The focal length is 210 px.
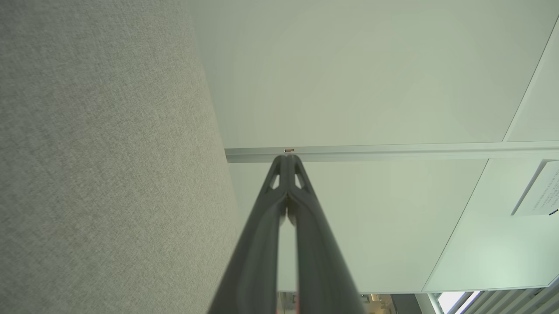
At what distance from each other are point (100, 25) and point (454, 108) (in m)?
0.828

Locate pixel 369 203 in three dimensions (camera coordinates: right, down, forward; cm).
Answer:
(36.3, 22.2, 85.5)

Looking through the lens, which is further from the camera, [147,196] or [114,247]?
[147,196]

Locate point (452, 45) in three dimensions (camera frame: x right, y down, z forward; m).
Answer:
(0.461, -0.277, 0.553)

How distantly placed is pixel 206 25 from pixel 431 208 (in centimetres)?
102.3

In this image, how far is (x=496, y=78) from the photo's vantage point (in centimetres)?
57.8

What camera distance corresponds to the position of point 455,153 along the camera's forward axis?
0.691 m

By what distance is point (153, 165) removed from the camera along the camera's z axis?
0.716ft

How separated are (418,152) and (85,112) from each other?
827mm

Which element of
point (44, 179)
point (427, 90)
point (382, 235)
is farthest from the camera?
point (382, 235)

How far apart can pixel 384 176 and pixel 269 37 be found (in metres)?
0.616

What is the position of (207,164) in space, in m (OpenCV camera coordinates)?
(-0.119, 0.025, 0.352)

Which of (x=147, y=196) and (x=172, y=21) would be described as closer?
(x=147, y=196)

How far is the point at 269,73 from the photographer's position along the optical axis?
64.9 cm

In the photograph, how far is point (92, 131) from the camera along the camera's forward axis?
154 millimetres

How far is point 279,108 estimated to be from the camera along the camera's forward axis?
2.309 ft

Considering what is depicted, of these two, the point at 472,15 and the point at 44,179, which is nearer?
the point at 44,179

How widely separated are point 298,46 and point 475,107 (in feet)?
1.856

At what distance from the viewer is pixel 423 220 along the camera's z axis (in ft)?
2.835

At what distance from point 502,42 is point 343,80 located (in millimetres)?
419

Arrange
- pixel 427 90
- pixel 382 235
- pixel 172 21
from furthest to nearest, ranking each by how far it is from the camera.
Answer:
pixel 382 235 > pixel 427 90 > pixel 172 21

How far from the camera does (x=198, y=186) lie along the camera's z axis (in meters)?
0.314

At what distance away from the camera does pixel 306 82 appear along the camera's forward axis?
0.656m
